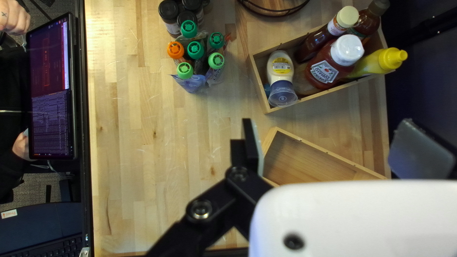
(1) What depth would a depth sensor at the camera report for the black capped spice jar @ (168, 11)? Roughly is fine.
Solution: 0.53 meters
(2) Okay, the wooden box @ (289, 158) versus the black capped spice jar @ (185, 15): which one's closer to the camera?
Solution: the black capped spice jar
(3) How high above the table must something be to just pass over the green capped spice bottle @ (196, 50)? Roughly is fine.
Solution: 0.16 meters
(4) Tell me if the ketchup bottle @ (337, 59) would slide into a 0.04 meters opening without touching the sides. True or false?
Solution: false
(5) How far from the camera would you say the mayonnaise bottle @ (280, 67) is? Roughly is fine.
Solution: 0.57 meters
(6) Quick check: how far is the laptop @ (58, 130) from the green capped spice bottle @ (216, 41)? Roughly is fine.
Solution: 0.46 meters
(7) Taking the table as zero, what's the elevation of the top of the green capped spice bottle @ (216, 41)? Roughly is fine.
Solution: 0.15 meters
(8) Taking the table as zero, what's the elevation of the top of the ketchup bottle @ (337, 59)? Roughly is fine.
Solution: 0.21 meters
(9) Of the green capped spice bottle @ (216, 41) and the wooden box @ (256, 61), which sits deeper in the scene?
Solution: the wooden box
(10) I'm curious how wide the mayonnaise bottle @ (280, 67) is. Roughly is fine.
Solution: 0.05 meters
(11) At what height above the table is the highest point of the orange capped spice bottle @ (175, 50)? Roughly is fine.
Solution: 0.16 meters
